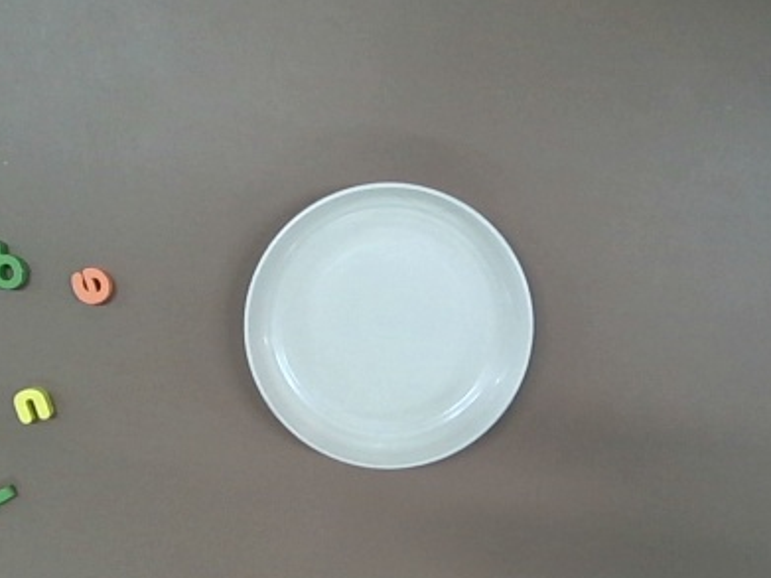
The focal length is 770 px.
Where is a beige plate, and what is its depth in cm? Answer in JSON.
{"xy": [389, 324], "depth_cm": 54.3}
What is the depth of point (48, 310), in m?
0.544
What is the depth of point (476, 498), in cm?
57.4
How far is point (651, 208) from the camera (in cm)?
53.1
